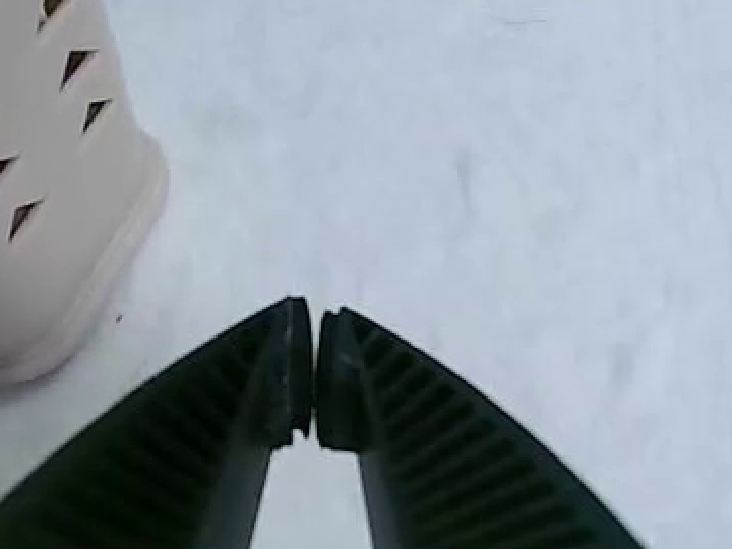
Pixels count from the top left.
Operator: Which is nearest the camera out of point x=651, y=367 and point x=251, y=72?
A. point x=651, y=367
B. point x=251, y=72
Robot: A
Operator: Taking depth into account, what's the distance between point x=143, y=446 and point x=153, y=49?
A. 79 millimetres
B. 118 millimetres
C. 175 millimetres
Robot: C
Operator: Measure point x=251, y=72 to point x=3, y=9, straight line.
A. 26 millimetres
B. 54 millimetres
C. 235 millimetres
D. 113 millimetres
Robot: D
Operator: Estimate depth: point x=3, y=9.
A. 303 millimetres
B. 142 millimetres
C. 643 millimetres
Robot: B
Operator: what is distance of point x=143, y=446 to the camera
A. 104 millimetres
B. 220 millimetres
C. 49 millimetres
Robot: A
Operator: What's nearer the camera in this picture, point x=37, y=110 or point x=419, y=277?
A. point x=419, y=277
B. point x=37, y=110
Robot: B
Operator: Distance of point x=153, y=49 from the lens?
A. 569 millimetres
B. 381 millimetres
C. 851 millimetres
D. 255 millimetres
Robot: D
Operator: what's the real distance point x=419, y=277 to point x=651, y=367
A. 59 millimetres
B. 83 millimetres
Robot: A
